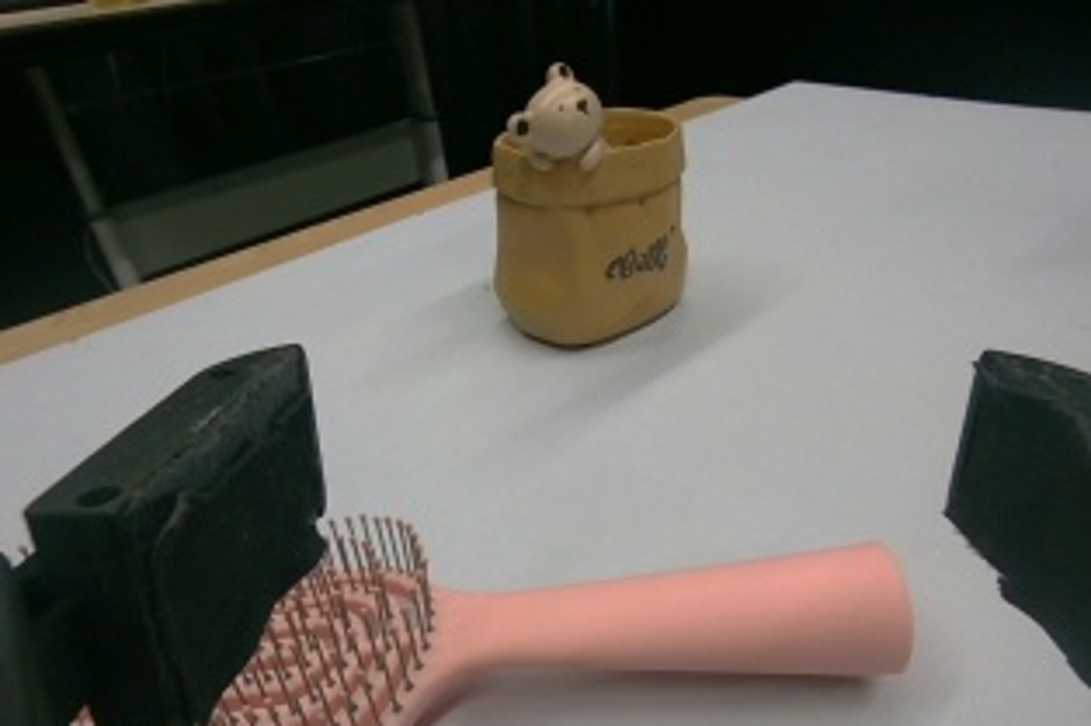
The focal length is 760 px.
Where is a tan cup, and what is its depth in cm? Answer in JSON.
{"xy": [592, 237], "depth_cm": 28.9}
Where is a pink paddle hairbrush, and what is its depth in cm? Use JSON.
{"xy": [376, 640], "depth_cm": 17.3}
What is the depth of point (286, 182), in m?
1.665
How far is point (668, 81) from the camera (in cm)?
152.9
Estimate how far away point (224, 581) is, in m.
0.077
